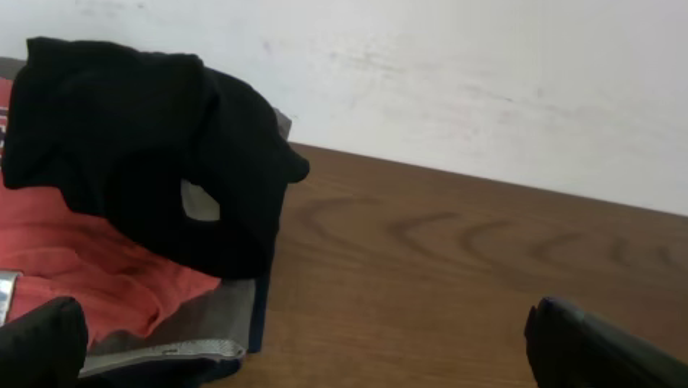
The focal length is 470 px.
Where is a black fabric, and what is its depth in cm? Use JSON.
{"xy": [130, 120], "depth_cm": 26.8}
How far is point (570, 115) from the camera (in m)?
0.55
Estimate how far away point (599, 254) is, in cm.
62.4
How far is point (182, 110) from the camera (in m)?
0.30
